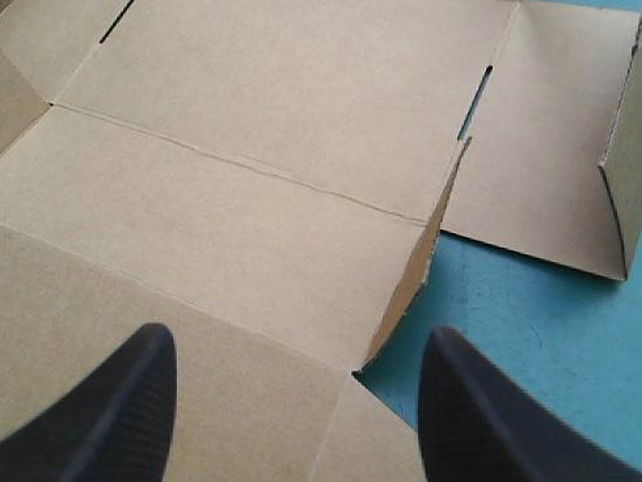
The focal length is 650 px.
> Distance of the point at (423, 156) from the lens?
38.9 centimeters
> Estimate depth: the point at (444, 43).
42.3 centimeters
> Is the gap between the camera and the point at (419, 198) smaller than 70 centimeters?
Yes
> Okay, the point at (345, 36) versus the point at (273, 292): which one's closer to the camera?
The point at (273, 292)
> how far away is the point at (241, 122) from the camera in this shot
41.9 centimeters
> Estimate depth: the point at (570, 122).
38.6 centimeters
